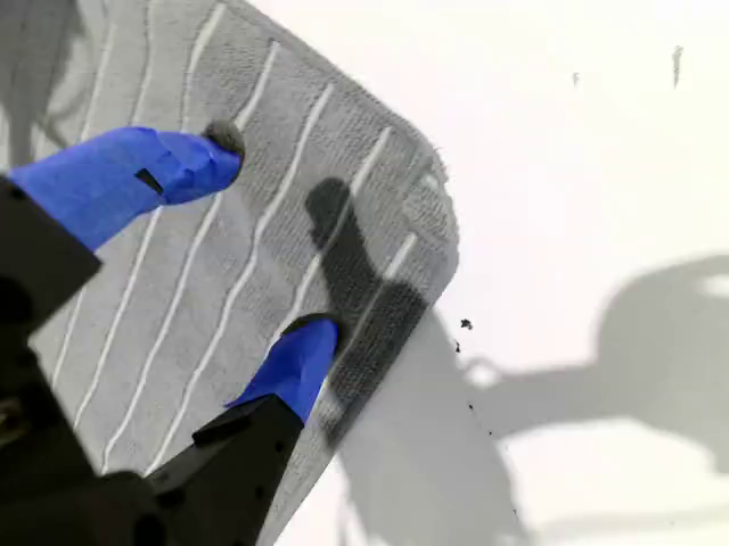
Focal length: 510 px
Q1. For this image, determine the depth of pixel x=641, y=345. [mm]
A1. The depth is 139 millimetres.

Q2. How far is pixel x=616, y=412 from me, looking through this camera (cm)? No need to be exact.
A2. Approximately 15 centimetres.

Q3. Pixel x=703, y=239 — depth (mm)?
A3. It's 127 millimetres away.

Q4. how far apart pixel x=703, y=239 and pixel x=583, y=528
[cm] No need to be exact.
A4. About 9 centimetres apart.

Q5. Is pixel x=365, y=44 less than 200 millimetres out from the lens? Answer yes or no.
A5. yes

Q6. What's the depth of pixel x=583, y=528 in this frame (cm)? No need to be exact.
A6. Approximately 16 centimetres.

